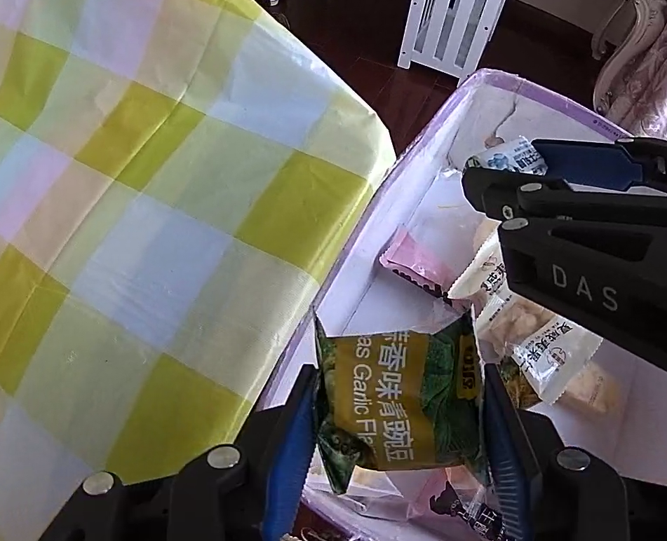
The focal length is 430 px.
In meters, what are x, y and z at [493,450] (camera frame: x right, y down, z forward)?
(0.037, 0.044, 0.092)

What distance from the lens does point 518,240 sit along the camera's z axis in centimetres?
9.1

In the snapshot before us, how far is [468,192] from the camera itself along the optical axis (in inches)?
6.49

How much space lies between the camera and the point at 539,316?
0.254 metres

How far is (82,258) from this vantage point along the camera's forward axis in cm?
17.4

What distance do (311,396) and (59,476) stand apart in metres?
0.119

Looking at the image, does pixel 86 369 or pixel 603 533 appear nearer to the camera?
pixel 603 533

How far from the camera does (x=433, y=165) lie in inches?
12.92

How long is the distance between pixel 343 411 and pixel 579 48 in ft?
5.844

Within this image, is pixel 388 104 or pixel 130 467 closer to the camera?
pixel 130 467

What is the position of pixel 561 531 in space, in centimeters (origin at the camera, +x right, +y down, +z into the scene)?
(3.8, 4.7, 5.8)

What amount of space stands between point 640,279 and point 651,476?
25.4 cm

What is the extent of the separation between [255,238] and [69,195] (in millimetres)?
106

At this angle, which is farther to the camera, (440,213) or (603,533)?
(440,213)

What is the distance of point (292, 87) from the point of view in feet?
0.693

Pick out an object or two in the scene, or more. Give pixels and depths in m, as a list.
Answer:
- purple-rimmed white box (490,85): 0.291 m
- yellow-green checked cloth (48,169): 0.195 m
- green garlic-pea snack packet (399,408): 0.102 m

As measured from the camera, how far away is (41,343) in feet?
0.510

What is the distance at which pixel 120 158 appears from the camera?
200 mm
